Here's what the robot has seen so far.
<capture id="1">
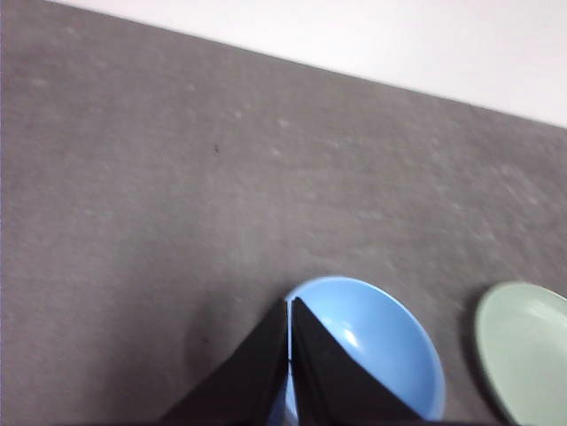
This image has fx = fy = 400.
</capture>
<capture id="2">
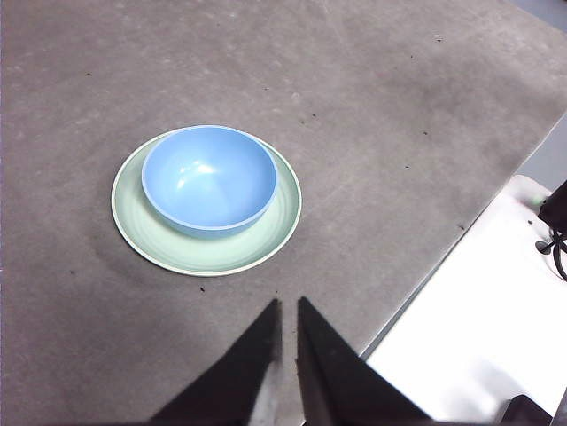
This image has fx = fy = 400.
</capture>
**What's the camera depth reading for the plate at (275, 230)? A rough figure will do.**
43cm

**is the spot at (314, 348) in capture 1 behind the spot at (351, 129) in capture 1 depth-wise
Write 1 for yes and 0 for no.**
0

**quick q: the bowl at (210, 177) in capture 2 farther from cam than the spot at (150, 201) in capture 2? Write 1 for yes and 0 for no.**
1

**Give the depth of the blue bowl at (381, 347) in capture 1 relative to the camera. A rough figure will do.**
35cm

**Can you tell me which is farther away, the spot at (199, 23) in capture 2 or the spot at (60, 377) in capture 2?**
the spot at (199, 23) in capture 2

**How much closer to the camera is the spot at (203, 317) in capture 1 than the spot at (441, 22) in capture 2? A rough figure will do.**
44cm

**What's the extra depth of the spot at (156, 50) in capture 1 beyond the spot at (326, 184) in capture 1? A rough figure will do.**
9cm

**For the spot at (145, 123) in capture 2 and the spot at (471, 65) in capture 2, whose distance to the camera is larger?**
the spot at (471, 65) in capture 2

